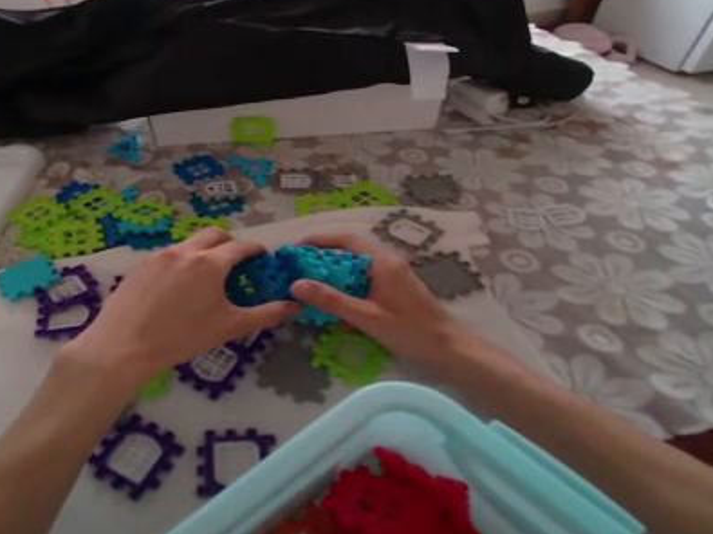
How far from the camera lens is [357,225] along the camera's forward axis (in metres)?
0.565

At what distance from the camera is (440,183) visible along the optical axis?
2.101 ft

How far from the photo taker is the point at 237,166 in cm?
63.7

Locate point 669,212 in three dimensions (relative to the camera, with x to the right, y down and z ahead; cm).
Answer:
(29.2, -7.8, 64.2)

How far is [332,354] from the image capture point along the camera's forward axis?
48.8 centimetres

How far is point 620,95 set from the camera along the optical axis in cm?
80.3

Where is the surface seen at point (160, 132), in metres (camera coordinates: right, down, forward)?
(-0.232, -0.210, 0.648)

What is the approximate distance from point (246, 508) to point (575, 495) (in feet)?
0.477

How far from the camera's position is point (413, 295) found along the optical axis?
445mm

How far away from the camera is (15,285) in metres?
0.473

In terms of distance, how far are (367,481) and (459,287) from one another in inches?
8.69

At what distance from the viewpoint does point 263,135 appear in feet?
2.186

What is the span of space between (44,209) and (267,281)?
0.986 feet

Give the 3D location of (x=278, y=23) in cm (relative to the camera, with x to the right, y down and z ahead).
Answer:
(-6.8, -31.6, 51.8)

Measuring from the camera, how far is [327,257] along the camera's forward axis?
448 mm

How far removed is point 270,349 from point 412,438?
15.0 cm
